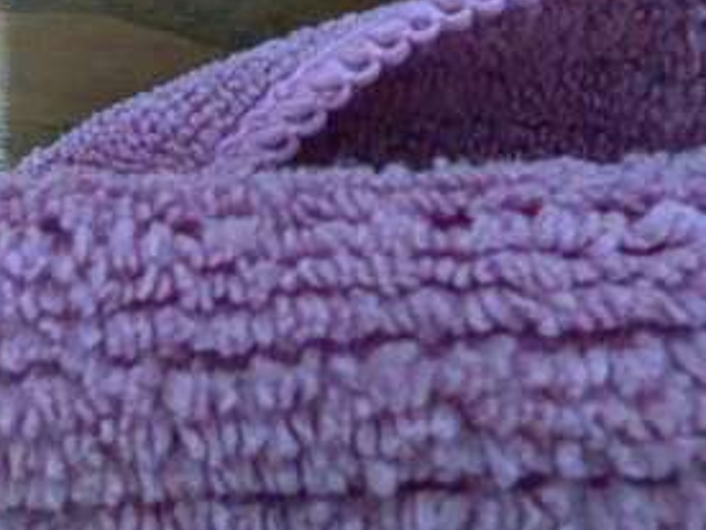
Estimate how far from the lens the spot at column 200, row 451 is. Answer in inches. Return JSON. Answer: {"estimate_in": 2.0}
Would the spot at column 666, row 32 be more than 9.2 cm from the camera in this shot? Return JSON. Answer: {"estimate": false}
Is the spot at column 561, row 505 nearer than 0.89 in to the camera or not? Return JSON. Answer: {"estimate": false}
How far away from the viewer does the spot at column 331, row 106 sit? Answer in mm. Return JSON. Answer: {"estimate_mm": 64}
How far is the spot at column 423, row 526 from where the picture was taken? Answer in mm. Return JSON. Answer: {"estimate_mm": 51}
